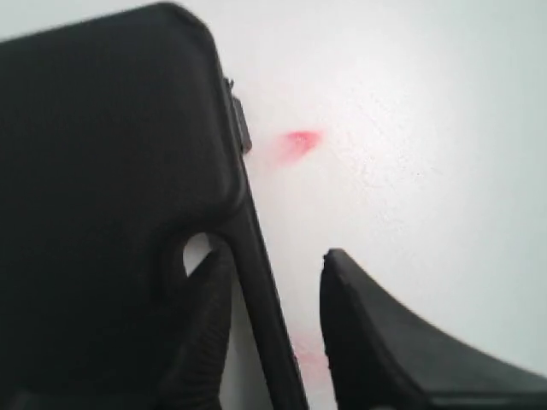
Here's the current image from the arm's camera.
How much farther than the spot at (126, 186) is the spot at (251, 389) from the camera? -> 5.4 centimetres
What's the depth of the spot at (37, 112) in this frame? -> 14.6 centimetres
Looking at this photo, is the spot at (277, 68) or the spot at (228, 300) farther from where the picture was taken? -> the spot at (277, 68)
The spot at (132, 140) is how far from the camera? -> 14.8 centimetres
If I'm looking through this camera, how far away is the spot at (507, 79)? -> 21.2 centimetres
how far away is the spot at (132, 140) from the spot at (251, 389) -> 13.1 centimetres
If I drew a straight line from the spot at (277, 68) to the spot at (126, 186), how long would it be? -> 9.8 centimetres
